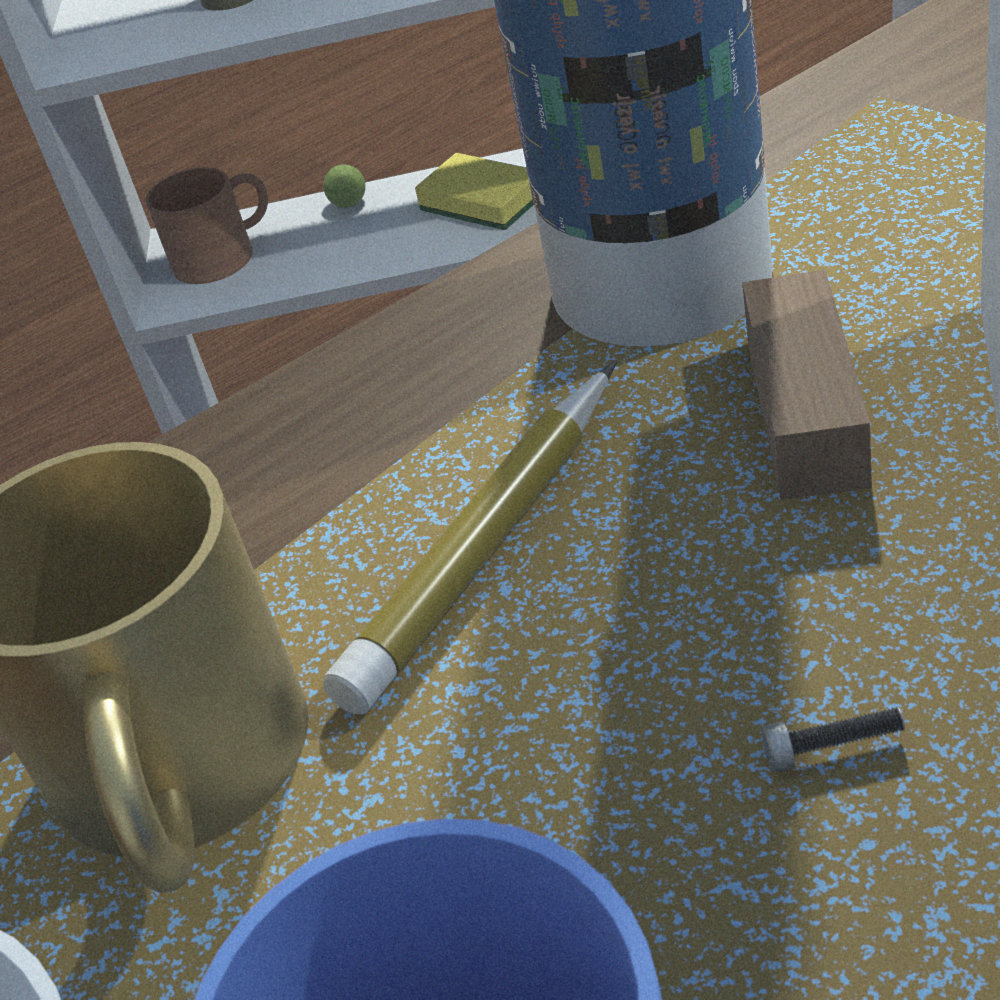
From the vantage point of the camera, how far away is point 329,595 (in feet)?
1.439

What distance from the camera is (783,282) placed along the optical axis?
47.1 cm

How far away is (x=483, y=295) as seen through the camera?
540 mm

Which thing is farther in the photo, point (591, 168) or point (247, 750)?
point (591, 168)

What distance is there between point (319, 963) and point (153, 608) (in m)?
0.102

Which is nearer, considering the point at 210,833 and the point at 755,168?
the point at 210,833

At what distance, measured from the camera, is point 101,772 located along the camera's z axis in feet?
1.048

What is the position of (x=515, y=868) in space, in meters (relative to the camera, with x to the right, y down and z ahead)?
(0.003, 0.061, 0.255)

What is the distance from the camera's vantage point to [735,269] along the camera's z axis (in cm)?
48.9

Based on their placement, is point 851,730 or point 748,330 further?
point 748,330

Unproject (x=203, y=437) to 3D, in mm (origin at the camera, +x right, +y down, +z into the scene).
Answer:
(-99, -21, 507)

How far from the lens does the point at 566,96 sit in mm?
446

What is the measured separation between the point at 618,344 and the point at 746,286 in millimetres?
50

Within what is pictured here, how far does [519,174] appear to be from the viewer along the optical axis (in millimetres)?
1554

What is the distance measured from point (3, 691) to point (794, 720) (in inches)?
7.37

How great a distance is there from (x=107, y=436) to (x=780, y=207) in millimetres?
1458

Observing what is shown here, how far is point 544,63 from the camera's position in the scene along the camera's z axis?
1.452ft
